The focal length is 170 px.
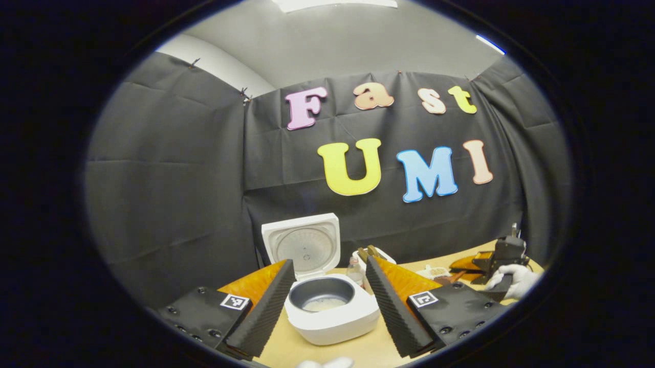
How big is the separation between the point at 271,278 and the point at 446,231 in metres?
1.053

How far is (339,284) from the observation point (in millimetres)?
519

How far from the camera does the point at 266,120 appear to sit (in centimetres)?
100.2

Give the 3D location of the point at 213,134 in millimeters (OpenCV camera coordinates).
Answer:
(-687, -356, 757)

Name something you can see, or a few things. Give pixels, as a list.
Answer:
- white rice cooker (330, 314)

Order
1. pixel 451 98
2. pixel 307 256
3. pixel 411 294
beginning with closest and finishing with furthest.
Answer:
pixel 411 294
pixel 307 256
pixel 451 98

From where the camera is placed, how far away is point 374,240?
872mm

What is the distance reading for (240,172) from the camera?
3.137 feet

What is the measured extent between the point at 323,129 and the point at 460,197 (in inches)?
38.70

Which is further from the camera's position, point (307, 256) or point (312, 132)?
point (312, 132)

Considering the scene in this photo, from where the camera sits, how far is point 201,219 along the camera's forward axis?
25.01 inches

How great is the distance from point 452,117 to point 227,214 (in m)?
1.608

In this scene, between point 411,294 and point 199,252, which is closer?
point 411,294

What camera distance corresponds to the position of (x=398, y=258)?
33.18 inches

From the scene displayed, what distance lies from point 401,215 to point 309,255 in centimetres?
57.9

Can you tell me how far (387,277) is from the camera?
0.102 metres

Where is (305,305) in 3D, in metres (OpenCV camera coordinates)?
(-0.091, 0.535, 0.475)

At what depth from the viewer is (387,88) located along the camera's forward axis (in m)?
0.864
